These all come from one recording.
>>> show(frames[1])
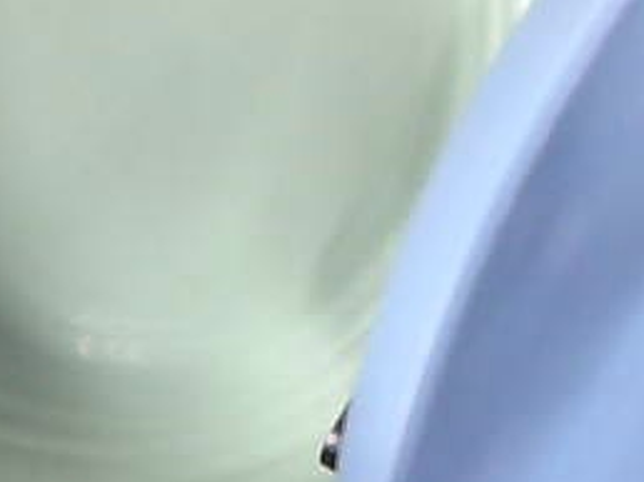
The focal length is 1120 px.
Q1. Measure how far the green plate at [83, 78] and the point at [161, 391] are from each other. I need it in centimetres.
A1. 6.8

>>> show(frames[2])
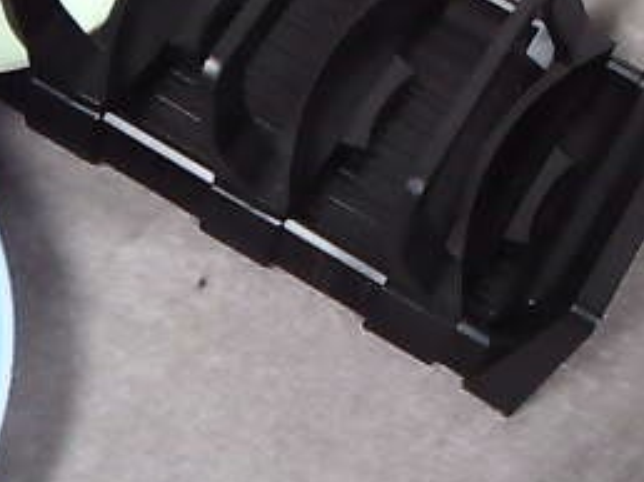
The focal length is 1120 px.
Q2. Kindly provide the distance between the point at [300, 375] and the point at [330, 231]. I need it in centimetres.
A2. 4.3

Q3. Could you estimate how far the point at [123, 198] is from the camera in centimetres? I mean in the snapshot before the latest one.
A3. 23.5

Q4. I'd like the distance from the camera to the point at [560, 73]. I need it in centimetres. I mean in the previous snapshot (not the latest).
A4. 9.8

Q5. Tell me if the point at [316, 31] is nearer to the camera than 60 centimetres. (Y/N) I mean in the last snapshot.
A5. Y.

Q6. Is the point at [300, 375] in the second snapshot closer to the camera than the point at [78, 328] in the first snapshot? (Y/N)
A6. N.

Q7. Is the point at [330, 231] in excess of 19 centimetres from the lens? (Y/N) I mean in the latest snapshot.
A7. Y.

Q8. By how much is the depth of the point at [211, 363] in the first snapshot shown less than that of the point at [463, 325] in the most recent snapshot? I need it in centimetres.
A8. 5.9

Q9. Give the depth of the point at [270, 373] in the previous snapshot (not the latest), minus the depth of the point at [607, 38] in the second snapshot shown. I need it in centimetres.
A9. -8.8

